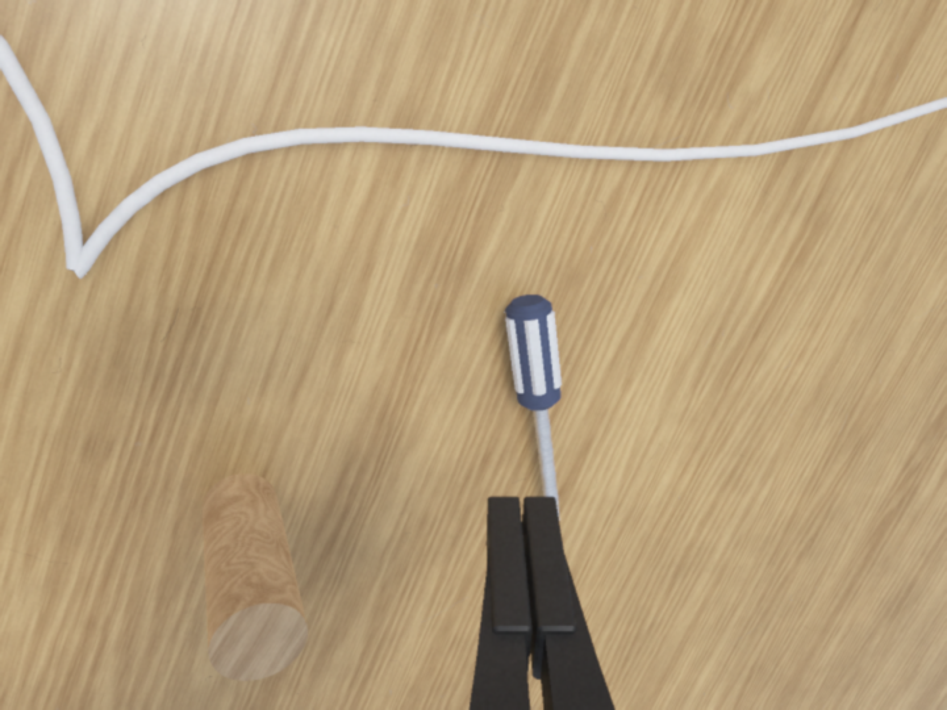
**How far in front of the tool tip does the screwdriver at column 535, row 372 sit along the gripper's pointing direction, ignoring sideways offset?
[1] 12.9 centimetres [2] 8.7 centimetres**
1

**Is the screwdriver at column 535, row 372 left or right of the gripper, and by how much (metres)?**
Right 0.018 metres.

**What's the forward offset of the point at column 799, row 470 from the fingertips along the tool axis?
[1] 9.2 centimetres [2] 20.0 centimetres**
2

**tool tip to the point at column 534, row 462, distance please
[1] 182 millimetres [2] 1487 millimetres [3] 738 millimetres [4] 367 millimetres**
1

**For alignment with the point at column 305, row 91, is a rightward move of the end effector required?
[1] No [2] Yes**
1

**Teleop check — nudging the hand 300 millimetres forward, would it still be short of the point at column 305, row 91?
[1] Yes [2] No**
2

